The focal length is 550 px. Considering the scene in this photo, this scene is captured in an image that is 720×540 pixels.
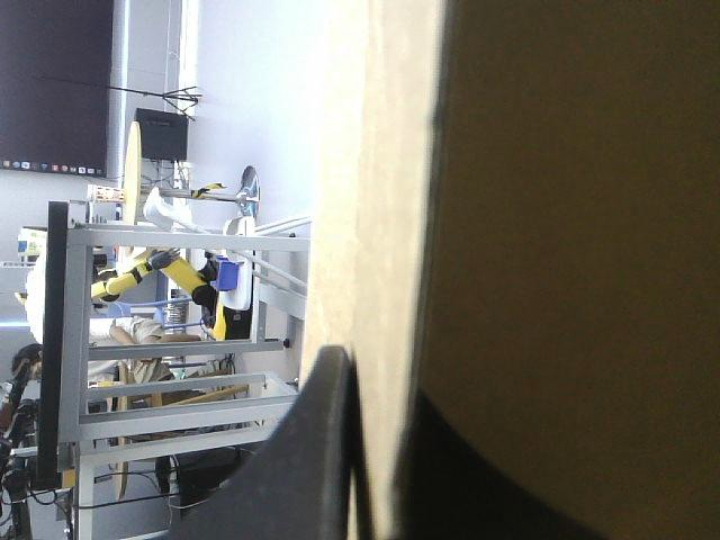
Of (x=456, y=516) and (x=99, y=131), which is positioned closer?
(x=456, y=516)

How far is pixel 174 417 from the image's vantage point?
4.260 feet

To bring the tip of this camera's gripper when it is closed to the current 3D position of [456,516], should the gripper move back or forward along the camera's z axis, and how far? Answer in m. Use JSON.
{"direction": "back", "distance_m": 0.059}

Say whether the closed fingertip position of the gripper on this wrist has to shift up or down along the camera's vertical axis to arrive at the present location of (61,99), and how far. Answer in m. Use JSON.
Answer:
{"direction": "up", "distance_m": 1.069}

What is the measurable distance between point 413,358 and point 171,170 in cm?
439.6

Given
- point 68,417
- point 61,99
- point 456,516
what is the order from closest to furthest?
point 456,516, point 68,417, point 61,99

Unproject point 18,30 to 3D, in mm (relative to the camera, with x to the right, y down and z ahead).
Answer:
(-2359, -1484, 3935)

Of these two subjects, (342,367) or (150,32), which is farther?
(150,32)

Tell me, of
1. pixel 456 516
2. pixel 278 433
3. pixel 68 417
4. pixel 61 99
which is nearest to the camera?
pixel 456 516

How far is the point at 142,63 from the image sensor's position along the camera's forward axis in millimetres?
4273

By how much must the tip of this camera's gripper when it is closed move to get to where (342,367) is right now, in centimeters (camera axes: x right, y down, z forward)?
(-0.4, -0.8, -1.5)

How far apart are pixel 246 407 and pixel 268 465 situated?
1.421 metres

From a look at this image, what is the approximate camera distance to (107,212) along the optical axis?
3009 mm

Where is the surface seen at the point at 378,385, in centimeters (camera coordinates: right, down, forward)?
(0.4, 2.5, 9.6)

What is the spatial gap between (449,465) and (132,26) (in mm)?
4795

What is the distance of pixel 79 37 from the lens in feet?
13.505

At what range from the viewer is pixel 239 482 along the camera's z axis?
0.232 ft

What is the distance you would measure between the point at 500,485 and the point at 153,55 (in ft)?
15.610

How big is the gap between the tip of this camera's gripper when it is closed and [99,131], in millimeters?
4589

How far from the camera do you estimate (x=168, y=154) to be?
4.205m

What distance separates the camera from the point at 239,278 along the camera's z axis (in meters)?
2.419

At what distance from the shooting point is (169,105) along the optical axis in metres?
4.357

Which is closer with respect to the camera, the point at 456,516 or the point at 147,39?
the point at 456,516

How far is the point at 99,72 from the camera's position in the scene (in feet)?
13.736

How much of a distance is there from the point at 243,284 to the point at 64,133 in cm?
254.7

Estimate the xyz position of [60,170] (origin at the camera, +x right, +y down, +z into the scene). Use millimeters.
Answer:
(-2149, -525, 4088)
